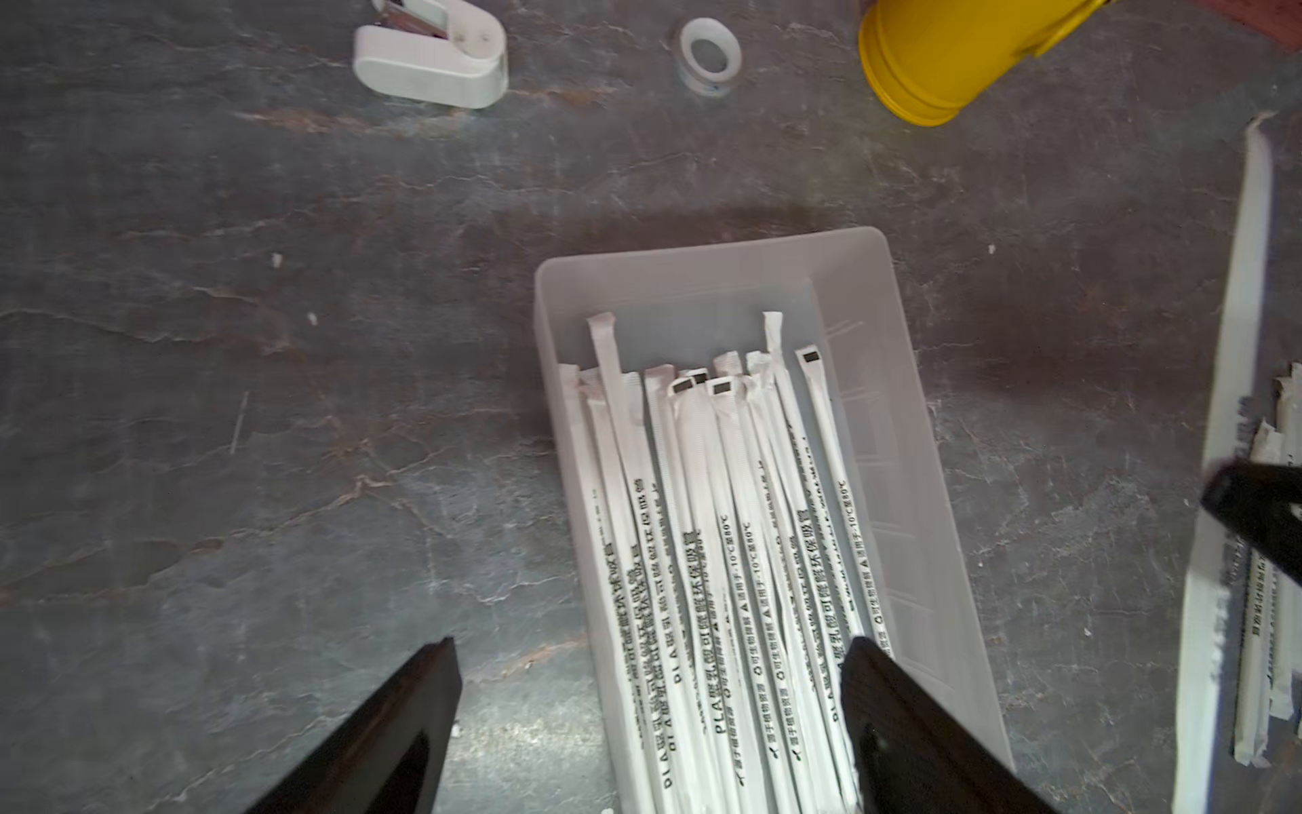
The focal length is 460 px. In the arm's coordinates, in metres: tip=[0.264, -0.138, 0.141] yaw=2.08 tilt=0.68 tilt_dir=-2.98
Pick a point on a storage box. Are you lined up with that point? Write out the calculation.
Storage box: pixel (684, 298)
Where the gripper would land, going straight down: (571, 558)
Gap right in the image ~ 0.057 m
Gap up in the image ~ 0.129 m
Image right, in the arm's axes = (cos(yaw), sin(yaw)) = (cos(2.08), sin(2.08)) = (-0.487, 0.873)
Image up, in the arm's axes = (-sin(yaw), cos(yaw)) = (-0.873, -0.487)
Move = gap right * image right + gap up * image up = 0.057 * (-0.487, 0.873) + 0.129 * (-0.873, -0.487) = (-0.140, -0.013) m
New position = tip + move = (0.264, -0.138) + (-0.140, -0.013) = (0.124, -0.151) m
Length of the move = sqrt((-0.140)**2 + (-0.013)**2) = 0.141 m
Lined up (within 0.02 m)? 0.141 >= 0.02, so no
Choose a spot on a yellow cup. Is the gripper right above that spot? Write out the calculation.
Yellow cup: pixel (938, 49)
Where the gripper would land, going straight down: (571, 558)
Gap right in the image ~ 0.207 m
Gap up in the image ~ 0.276 m
Image right, in the arm's axes = (cos(yaw), sin(yaw)) = (cos(2.08), sin(2.08)) = (-0.487, 0.873)
Image up, in the arm's axes = (-sin(yaw), cos(yaw)) = (-0.873, -0.487)
Move = gap right * image right + gap up * image up = 0.207 * (-0.487, 0.873) + 0.276 * (-0.873, -0.487) = (-0.342, 0.046) m
New position = tip + move = (0.264, -0.138) + (-0.342, 0.046) = (-0.078, -0.092) m
Length of the move = sqrt((-0.342)**2 + 0.046**2) = 0.345 m
Lined up (within 0.02 m)? 0.345 >= 0.02, so no
